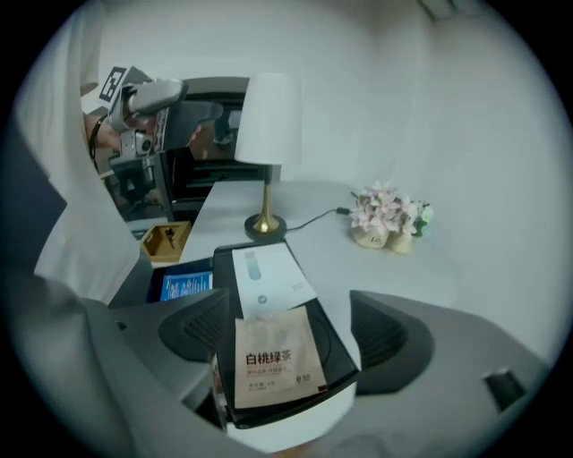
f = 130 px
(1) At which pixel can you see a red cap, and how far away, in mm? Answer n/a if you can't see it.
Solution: n/a
(2) Estimate the distance between the camera and the spot at (330, 347). Tell me briefly.
Solution: It's roughly 120 mm from the lens.
(3) Any black tray in view? (Y/N)
Solution: Y.
